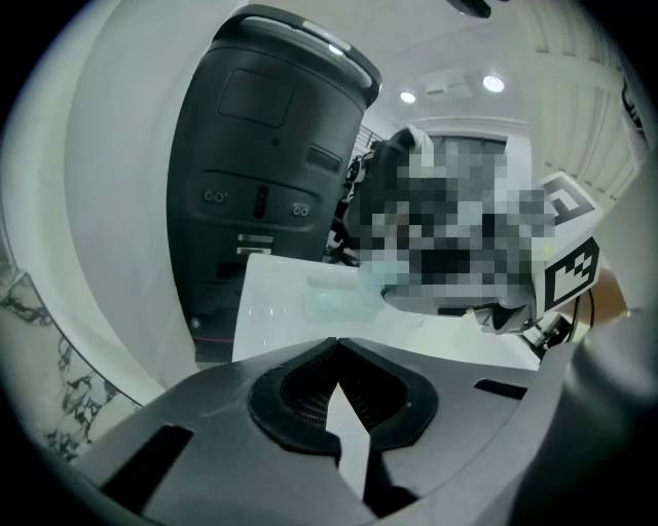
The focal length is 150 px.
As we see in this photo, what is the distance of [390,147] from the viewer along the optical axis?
2.406 feet

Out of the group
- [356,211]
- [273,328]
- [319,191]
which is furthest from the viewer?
[356,211]

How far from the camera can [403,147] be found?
754 mm

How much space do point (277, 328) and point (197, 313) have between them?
0.506m

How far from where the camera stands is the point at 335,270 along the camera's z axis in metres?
0.275

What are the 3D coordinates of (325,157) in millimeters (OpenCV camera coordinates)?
(-30, -295, 397)

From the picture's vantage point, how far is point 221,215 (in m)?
0.328

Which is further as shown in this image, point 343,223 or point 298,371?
point 343,223

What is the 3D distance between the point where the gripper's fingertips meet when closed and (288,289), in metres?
0.122

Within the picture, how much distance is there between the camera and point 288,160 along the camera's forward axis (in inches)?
13.65

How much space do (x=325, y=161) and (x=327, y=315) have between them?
1.357ft

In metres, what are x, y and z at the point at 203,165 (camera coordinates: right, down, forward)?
(-0.299, -0.214, 0.255)

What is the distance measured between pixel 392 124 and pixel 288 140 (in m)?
7.641

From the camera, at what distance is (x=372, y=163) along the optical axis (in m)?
0.801

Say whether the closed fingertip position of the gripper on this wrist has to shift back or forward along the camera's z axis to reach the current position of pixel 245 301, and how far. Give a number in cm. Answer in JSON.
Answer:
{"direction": "forward", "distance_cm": 4.2}

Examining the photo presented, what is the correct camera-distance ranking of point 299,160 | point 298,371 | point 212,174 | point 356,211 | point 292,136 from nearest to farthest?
point 298,371 < point 212,174 < point 292,136 < point 299,160 < point 356,211

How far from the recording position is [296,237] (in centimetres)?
47.8

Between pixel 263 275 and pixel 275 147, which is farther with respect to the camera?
pixel 275 147

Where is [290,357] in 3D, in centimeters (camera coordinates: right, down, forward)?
(-2.5, 5.3, 7.5)

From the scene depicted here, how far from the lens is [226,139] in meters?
0.252

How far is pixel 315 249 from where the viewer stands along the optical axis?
0.561 metres

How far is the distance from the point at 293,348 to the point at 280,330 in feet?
0.243

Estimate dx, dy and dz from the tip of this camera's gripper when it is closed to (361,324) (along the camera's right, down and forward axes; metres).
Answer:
(0.028, 0.036, 0.099)

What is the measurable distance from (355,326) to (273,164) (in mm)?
395

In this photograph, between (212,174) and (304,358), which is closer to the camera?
(304,358)

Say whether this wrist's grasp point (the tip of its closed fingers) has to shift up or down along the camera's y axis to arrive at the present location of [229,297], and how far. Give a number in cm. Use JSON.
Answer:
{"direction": "down", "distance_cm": 6.9}

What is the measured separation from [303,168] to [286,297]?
13.76 inches
